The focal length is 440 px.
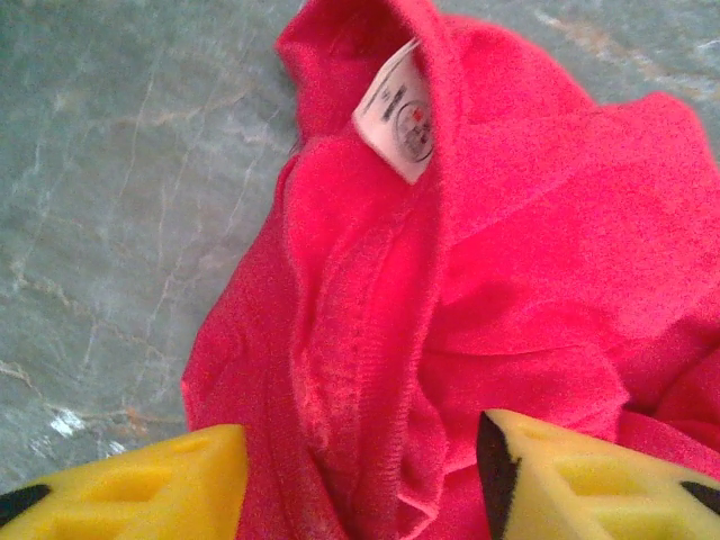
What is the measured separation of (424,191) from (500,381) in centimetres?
5.5

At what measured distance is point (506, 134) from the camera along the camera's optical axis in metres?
0.117

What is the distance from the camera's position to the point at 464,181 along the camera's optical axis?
0.113 meters

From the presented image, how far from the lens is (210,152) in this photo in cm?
14.7

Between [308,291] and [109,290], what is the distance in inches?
3.04

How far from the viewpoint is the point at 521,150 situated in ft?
0.376

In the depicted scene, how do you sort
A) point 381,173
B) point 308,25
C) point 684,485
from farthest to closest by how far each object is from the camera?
point 308,25 > point 381,173 > point 684,485

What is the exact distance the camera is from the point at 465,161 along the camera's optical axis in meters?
0.114

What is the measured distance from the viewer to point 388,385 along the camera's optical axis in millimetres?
91

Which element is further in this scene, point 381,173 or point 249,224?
point 249,224

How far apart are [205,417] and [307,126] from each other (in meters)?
0.092

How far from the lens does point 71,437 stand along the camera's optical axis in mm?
137

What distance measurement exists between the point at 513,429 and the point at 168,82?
0.145m

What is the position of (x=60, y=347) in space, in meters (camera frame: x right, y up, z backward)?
(-0.093, -0.024, -0.138)

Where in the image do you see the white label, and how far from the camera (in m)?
[399,113], 0.115 m

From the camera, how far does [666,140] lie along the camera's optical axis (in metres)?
0.127

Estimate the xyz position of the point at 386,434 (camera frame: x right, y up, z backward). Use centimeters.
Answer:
(0.6, -3.2, -8.8)

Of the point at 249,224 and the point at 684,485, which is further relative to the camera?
the point at 249,224
